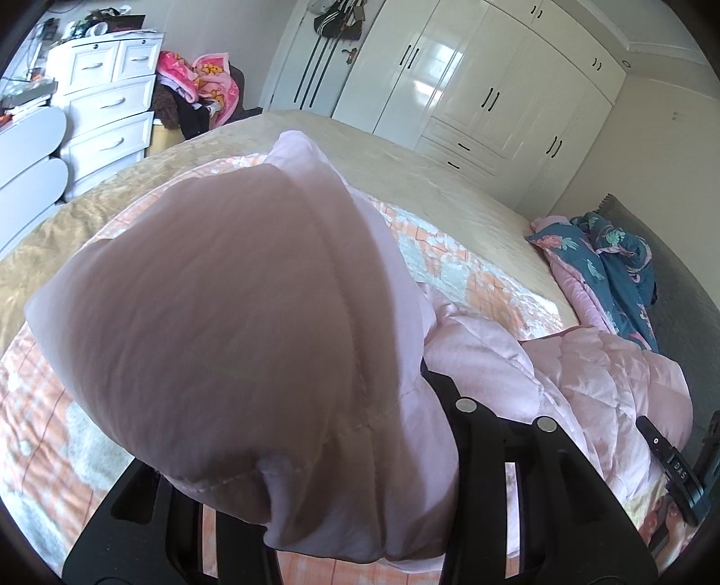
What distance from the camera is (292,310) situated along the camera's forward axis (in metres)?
0.074

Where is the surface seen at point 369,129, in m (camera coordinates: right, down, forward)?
(0.083, -1.409, 2.209)

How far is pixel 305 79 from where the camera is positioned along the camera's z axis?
7.716ft

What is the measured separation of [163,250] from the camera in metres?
0.068

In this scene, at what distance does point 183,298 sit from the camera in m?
0.062

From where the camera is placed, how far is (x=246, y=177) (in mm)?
104

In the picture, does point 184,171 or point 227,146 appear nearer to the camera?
point 184,171

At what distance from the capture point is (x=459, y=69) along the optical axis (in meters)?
1.717

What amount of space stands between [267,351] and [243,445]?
0.080 ft

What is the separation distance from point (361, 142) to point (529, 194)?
6.873 ft

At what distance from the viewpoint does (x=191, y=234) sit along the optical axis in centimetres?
7.5

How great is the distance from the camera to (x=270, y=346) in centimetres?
6.6

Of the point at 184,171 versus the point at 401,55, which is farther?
the point at 401,55

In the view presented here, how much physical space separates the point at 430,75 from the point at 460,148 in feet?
2.407

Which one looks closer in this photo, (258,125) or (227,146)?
(227,146)

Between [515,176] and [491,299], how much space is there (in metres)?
2.341

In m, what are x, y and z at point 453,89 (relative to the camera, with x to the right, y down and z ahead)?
(0.810, -1.703, 1.847)
